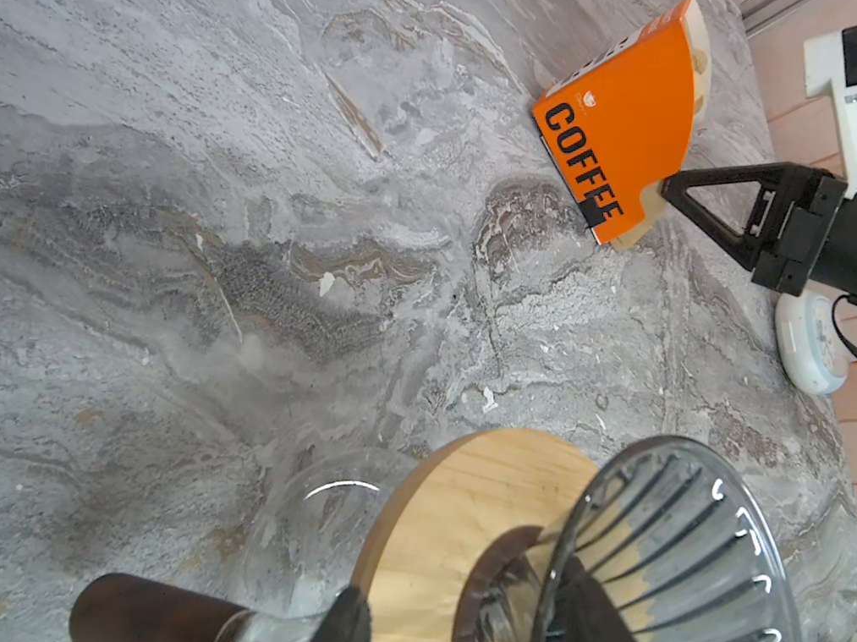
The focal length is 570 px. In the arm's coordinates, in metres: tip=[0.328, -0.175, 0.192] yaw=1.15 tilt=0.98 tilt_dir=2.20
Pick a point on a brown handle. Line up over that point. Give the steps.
Brown handle: pixel (151, 622)
Going straight down, the gripper lands at: (189, 551)
Offset right in the image ~ -0.024 m
Offset up in the image ~ -0.013 m
Image right, in the arm's axes = (cos(yaw), sin(yaw)) = (cos(1.15), sin(1.15)) = (0.408, 0.913)
Image up, in the arm's axes = (-sin(yaw), cos(yaw)) = (-0.913, 0.408)
Move = offset right * image right + offset up * image up = -0.024 * (0.408, 0.913) + (-0.013) * (-0.913, 0.408) = (0.002, -0.027) m
New position = tip + move = (0.328, -0.175) + (0.002, -0.027) = (0.330, -0.202) m
Length of the move = sqrt(0.002**2 + (-0.027)**2) = 0.027 m
Lined up before the move (within 0.02 m)? 0.027 >= 0.02, so no
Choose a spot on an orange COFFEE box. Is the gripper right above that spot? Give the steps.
Orange COFFEE box: pixel (627, 117)
Going straight down, the gripper lands at: (189, 551)
Offset right in the image ~ 0.221 m
Offset up in the image ~ 0.247 m
Image right, in the arm's axes = (cos(yaw), sin(yaw)) = (cos(1.15), sin(1.15)) = (0.408, 0.913)
Image up, in the arm's axes = (-sin(yaw), cos(yaw)) = (-0.913, 0.408)
Move = offset right * image right + offset up * image up = 0.221 * (0.408, 0.913) + 0.247 * (-0.913, 0.408) = (-0.135, 0.303) m
New position = tip + move = (0.328, -0.175) + (-0.135, 0.303) = (0.193, 0.128) m
Length of the move = sqrt((-0.135)**2 + 0.303**2) = 0.332 m
Lined up (within 0.02 m)? 0.332 >= 0.02, so no
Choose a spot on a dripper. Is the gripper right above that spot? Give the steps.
Dripper: pixel (684, 582)
Going straight down, the gripper lands at: (189, 551)
Offset right in the image ~ 0.109 m
Offset up in the image ~ -0.005 m
Image right, in the arm's axes = (cos(yaw), sin(yaw)) = (cos(1.15), sin(1.15)) = (0.408, 0.913)
Image up, in the arm's axes = (-sin(yaw), cos(yaw)) = (-0.913, 0.408)
Move = offset right * image right + offset up * image up = 0.109 * (0.408, 0.913) + (-0.005) * (-0.913, 0.408) = (0.049, 0.097) m
New position = tip + move = (0.328, -0.175) + (0.049, 0.097) = (0.377, -0.078) m
Length of the move = sqrt(0.049**2 + 0.097**2) = 0.109 m
Lined up (within 0.02 m)? 0.109 >= 0.02, so no
